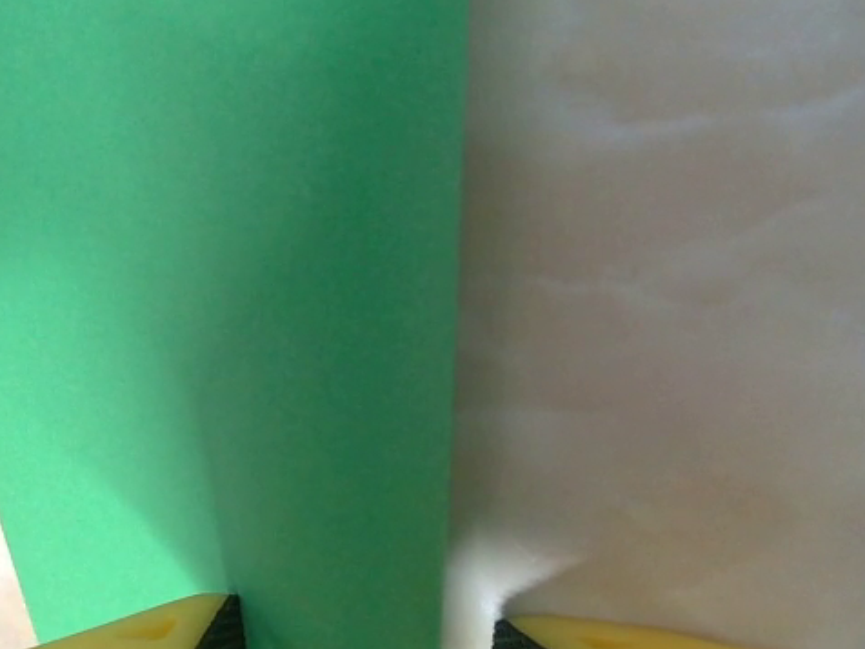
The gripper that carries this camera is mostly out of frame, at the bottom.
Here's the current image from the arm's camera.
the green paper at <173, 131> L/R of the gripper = left
